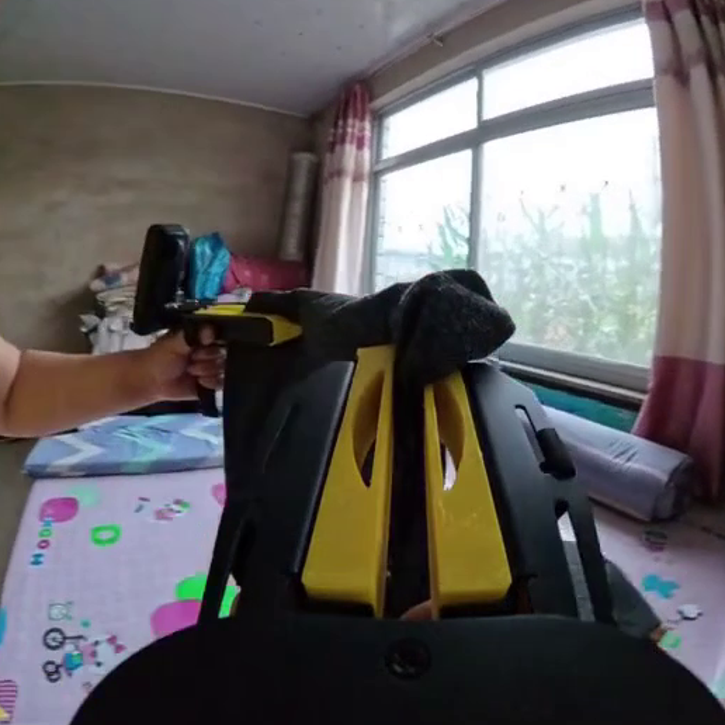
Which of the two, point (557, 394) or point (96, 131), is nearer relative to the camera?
point (557, 394)

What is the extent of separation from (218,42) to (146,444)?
9.571 feet

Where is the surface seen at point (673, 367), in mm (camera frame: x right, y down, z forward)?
(1097, 23, 1129)

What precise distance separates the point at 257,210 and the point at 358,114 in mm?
1409

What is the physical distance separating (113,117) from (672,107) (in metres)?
4.114

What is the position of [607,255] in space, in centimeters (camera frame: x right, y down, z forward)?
(113.3, -50.2, 157.6)

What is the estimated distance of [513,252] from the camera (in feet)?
6.704

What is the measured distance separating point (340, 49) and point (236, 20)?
82.6 centimetres

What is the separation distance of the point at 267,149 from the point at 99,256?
6.284 ft

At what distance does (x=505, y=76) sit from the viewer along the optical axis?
6.273 ft

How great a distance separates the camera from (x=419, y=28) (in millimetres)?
2163

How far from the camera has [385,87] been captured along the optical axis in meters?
2.697

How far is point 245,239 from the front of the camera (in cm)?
369.0

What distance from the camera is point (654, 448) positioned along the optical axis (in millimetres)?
1073

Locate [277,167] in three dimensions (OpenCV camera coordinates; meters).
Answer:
(-0.896, -1.955, 3.704)

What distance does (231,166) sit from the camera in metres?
3.480

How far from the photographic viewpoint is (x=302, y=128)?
373.7cm

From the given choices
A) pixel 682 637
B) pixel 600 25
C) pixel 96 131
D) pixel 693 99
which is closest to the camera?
pixel 682 637

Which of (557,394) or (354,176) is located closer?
(557,394)

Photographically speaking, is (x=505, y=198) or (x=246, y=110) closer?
(x=505, y=198)

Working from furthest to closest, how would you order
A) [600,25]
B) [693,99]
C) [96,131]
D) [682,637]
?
[96,131] > [600,25] > [693,99] > [682,637]

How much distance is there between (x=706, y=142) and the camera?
89.7 cm

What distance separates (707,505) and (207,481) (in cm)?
180.5
